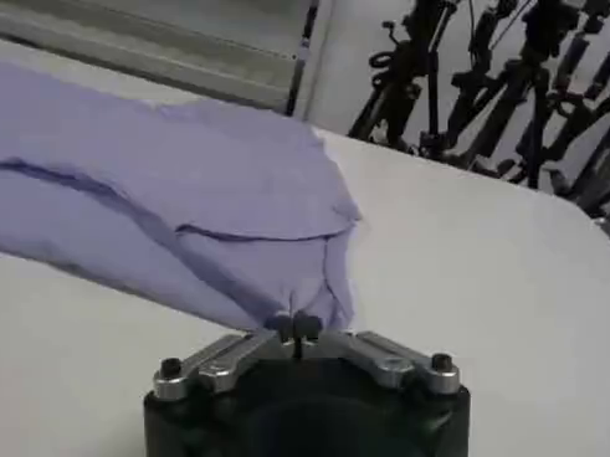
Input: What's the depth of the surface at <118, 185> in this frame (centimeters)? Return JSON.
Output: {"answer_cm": 31.7}
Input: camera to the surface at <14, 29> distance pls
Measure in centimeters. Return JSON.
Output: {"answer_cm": 94.4}
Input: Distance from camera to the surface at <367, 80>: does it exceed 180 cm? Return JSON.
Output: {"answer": false}
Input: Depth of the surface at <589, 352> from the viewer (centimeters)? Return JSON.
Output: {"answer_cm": 30.4}
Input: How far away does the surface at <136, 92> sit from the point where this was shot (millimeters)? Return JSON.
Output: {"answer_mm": 527}
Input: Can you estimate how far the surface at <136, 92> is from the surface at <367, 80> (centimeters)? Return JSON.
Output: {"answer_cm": 86.6}
